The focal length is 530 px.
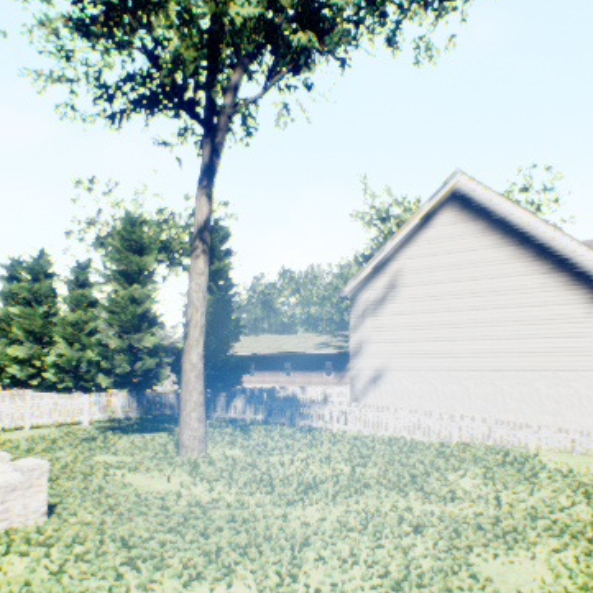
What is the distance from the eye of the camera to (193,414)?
49.5 feet

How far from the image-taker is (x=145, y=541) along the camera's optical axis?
7.42m

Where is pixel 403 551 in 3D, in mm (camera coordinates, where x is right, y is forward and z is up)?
(1608, 7517, -3849)

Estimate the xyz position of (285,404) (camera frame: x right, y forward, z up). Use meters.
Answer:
(-0.52, 23.85, -5.10)

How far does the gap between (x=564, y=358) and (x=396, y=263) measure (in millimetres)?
7626

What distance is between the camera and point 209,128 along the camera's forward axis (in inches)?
639

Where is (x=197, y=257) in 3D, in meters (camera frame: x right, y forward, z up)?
(-2.94, 15.98, 1.09)

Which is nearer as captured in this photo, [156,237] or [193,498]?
[193,498]

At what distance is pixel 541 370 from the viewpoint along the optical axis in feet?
61.4

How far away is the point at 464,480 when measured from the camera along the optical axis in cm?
1212

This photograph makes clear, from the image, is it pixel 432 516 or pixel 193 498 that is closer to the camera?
pixel 432 516

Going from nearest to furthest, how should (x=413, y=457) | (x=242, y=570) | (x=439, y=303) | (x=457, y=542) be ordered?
(x=242, y=570) < (x=457, y=542) < (x=413, y=457) < (x=439, y=303)

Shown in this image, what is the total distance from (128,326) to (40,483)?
28275 millimetres

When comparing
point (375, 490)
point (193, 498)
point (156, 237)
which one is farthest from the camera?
point (156, 237)

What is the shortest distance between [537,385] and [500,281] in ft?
13.4

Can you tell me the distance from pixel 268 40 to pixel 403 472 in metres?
15.8

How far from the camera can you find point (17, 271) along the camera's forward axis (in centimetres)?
4585

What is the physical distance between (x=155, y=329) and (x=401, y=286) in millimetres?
20721

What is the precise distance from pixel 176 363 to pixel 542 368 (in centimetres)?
2187

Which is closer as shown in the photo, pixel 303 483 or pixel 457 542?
pixel 457 542

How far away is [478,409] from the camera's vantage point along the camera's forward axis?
1979 cm

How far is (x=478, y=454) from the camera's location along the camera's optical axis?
15676 mm

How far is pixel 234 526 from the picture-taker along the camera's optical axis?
8297 mm
